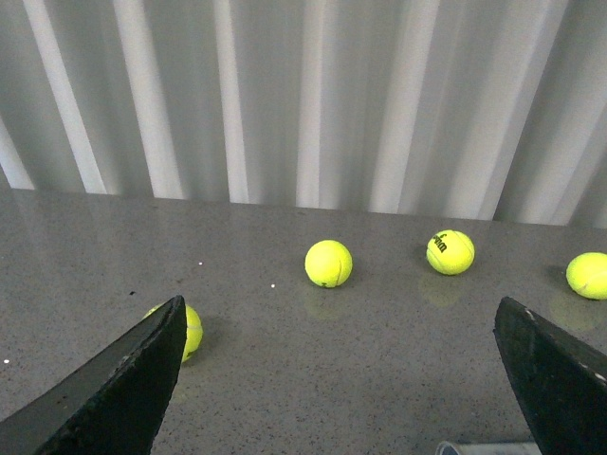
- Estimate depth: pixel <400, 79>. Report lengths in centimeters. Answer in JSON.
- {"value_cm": 63.2}
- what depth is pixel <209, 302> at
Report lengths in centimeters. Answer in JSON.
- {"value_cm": 51.2}
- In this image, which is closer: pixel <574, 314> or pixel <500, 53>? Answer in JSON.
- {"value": "pixel <574, 314>"}
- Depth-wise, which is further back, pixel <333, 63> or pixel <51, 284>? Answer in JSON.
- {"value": "pixel <333, 63>"}
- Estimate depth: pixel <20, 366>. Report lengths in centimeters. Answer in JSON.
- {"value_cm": 40.9}
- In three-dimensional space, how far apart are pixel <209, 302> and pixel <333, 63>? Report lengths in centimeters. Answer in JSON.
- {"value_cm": 42.5}
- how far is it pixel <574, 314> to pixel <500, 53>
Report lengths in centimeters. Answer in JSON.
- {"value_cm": 42.1}
